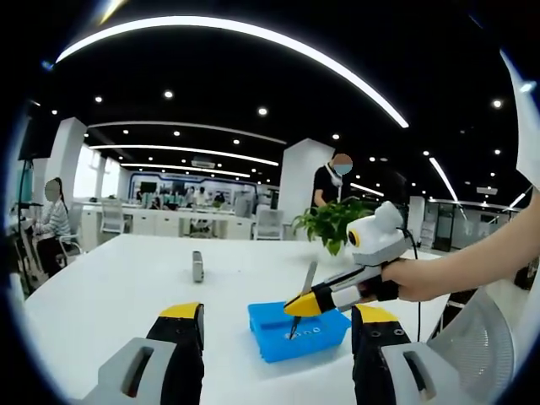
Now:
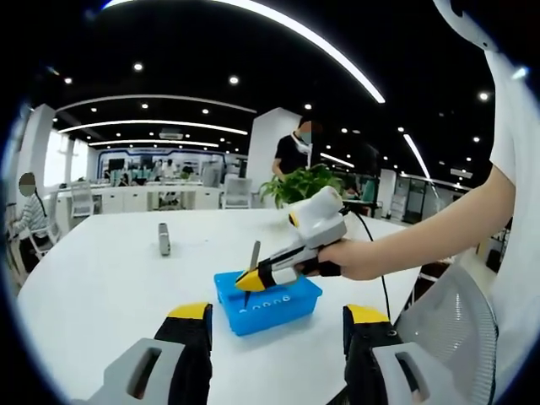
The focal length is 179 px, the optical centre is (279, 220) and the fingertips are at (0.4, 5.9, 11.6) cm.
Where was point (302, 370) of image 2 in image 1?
[326, 398]
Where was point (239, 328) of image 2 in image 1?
[269, 355]
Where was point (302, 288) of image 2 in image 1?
[332, 321]
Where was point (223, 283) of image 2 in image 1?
[257, 313]
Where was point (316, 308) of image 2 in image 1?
[344, 340]
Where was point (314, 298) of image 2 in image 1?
[343, 330]
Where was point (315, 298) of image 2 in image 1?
[344, 330]
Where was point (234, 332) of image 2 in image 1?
[264, 359]
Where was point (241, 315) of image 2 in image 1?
[272, 344]
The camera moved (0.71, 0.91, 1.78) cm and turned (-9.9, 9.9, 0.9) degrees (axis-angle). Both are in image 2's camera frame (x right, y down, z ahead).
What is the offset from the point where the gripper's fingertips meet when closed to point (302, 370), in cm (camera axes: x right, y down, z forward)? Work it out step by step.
In image 1: (326, 398)
Lens distortion: too large to triangulate
Depth ~ 17.3 cm
Right of the camera ~ 3.0 cm
Down from the camera ~ 19.9 cm
Offset = (right, down, depth) - fingertips = (3.0, 19.9, 17.3) - (0.4, 5.9, 11.6) = (2.6, 14.0, 5.7) cm
Would the fingertips close on that exact spot? no
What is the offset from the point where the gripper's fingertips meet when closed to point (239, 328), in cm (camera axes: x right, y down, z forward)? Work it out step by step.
In image 1: (269, 355)
Lens distortion: too large to triangulate
Depth ~ 21.8 cm
Right of the camera ~ -5.8 cm
Down from the camera ~ 15.5 cm
Offset = (right, down, depth) - fingertips = (-5.8, 15.5, 21.8) - (0.4, 5.9, 11.6) = (-6.2, 9.6, 10.2) cm
Would the fingertips close on that exact spot? no
